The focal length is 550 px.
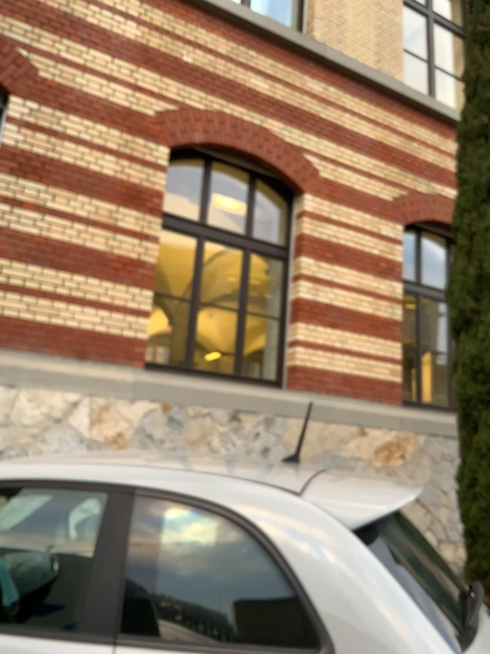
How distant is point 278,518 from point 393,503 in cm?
33

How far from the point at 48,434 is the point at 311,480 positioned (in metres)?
3.49

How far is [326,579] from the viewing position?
1351mm

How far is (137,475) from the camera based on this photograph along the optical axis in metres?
1.61

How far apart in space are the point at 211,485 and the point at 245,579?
778 millimetres

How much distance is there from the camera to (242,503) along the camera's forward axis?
1503 millimetres

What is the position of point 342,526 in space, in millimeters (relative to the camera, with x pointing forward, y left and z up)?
(1453, -257, -541)

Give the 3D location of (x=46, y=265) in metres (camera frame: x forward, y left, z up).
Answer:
(4.93, 1.76, 0.48)

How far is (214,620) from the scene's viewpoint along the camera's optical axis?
7.11 ft

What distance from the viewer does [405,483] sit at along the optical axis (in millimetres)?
1653

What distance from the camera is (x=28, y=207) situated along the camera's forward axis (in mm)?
4984

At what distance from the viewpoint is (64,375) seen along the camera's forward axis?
4738 millimetres

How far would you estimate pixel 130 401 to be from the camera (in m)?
4.97

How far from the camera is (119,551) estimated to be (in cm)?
149

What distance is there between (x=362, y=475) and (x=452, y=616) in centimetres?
43

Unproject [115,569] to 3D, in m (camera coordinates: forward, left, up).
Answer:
(1.46, 0.34, -0.66)

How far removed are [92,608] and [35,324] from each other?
12.1 ft
